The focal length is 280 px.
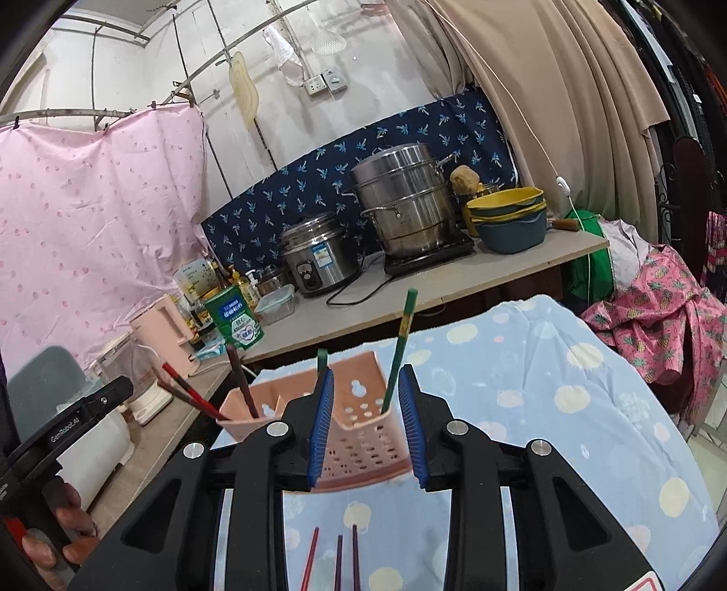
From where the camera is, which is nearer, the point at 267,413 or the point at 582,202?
the point at 267,413

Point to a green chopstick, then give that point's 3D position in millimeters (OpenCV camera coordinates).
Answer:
(400, 350), at (29, 38, 232)

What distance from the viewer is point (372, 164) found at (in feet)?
2.368

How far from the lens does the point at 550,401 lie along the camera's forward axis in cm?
28.0

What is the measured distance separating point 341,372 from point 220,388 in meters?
0.549

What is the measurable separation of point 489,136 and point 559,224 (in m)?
0.447

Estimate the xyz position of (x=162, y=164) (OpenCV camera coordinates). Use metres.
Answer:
(-0.898, -0.626, 0.890)

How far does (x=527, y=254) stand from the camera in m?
0.633

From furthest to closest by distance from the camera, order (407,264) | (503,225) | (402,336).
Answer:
(407,264), (503,225), (402,336)

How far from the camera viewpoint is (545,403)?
11.11 inches

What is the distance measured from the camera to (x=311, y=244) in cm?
90.7

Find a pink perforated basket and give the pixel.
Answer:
(359,423)

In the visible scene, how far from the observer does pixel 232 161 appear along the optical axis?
1158mm

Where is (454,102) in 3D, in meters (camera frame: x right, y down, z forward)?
(0.353, -0.807, 0.870)

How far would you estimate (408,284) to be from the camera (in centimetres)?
76.0

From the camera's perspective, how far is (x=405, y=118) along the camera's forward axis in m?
0.940

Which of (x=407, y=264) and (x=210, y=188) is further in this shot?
(x=210, y=188)

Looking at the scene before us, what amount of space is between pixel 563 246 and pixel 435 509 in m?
0.677

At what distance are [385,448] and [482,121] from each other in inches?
44.50
